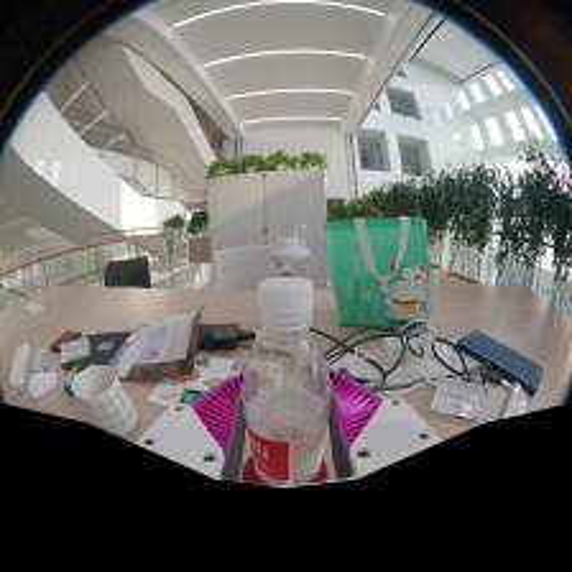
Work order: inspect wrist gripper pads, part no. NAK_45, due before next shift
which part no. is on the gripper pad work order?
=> NAK_45
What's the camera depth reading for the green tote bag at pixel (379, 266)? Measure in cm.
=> 45 cm.
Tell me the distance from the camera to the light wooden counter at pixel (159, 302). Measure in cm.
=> 70 cm.
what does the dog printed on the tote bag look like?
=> it's a cat print, not a dog
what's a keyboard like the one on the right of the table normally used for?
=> It's used for typing text and commands into a computer.
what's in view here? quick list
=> bottle, tote bag, cup, keyboard, cables, table, plants
